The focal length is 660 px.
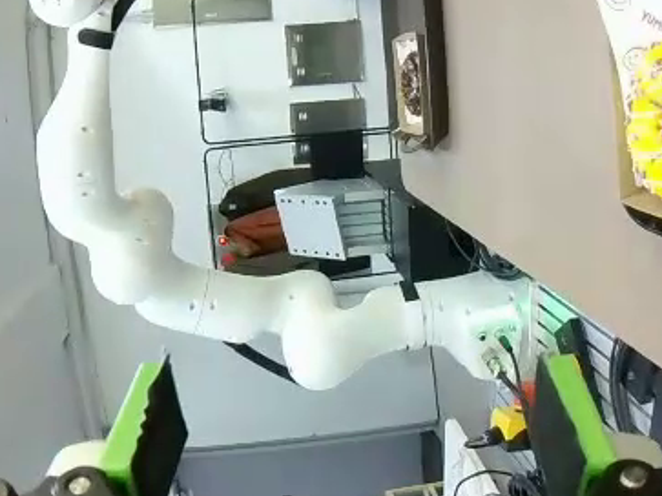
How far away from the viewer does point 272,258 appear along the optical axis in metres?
4.247

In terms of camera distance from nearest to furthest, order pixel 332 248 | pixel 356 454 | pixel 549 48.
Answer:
pixel 549 48
pixel 332 248
pixel 356 454

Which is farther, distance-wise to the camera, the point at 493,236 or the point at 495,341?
the point at 495,341

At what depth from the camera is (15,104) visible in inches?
131.80

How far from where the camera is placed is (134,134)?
159.68 inches

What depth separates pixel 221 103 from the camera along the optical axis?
13.412 ft

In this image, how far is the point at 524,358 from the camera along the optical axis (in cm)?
102.1

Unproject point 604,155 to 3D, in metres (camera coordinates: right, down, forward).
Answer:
(0.215, -0.070, 0.486)

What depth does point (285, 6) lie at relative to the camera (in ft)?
13.174

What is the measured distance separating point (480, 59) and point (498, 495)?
29.39 inches

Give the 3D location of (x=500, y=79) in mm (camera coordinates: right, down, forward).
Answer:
(182, -179, 678)

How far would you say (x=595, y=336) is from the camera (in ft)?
2.700

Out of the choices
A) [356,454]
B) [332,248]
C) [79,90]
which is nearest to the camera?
[79,90]

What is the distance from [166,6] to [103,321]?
211.6cm

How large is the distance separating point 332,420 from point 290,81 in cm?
238.0

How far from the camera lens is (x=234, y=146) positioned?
13.670 feet

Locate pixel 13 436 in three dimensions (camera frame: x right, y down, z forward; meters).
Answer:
(-1.595, 0.979, 3.003)

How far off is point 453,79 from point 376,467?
4289 millimetres

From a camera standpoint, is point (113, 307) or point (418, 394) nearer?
point (113, 307)

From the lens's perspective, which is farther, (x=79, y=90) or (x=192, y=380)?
(x=192, y=380)

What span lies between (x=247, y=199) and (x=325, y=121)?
0.715m

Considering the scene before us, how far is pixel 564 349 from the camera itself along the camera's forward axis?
0.885 meters

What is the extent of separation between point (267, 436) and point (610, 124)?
4465 mm
